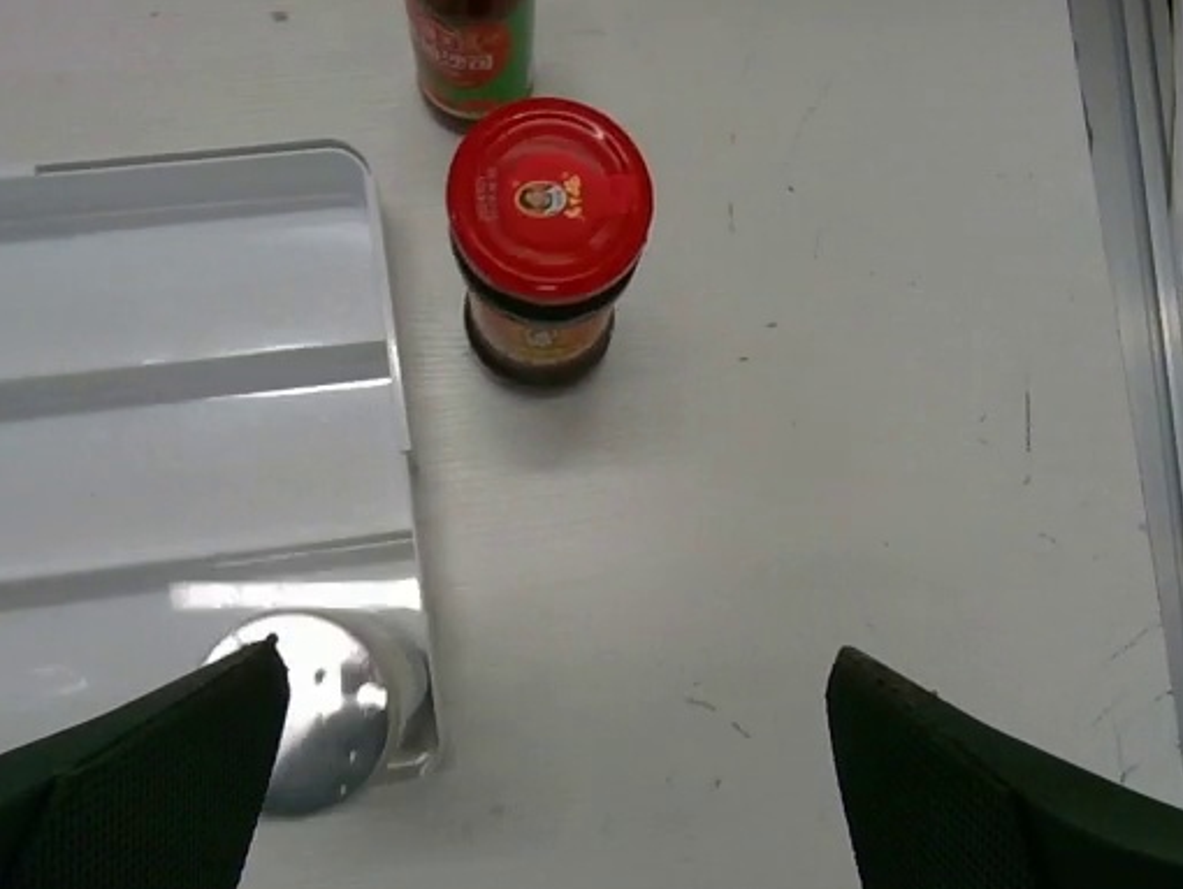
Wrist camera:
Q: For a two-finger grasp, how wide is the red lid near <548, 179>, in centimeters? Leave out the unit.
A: 6.4
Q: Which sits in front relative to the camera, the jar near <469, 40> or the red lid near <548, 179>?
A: red lid
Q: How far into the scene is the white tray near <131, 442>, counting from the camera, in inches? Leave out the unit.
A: 15.5
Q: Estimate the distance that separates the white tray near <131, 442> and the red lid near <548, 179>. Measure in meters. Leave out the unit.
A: 0.227
